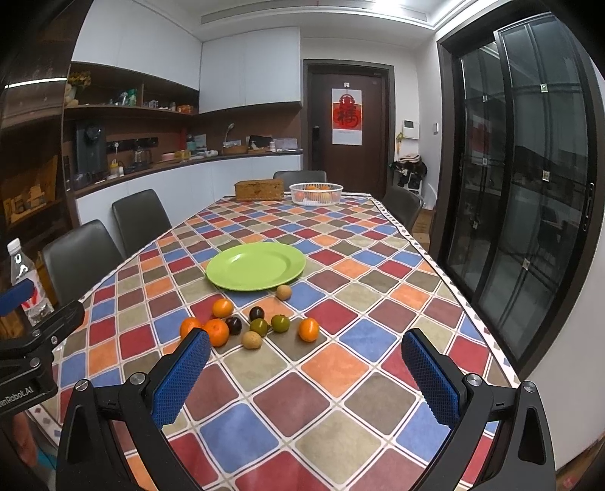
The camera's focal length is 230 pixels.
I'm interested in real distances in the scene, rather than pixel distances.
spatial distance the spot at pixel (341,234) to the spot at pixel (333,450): 589 mm
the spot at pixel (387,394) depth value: 229 mm
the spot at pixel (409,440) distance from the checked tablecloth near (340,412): 84 mm
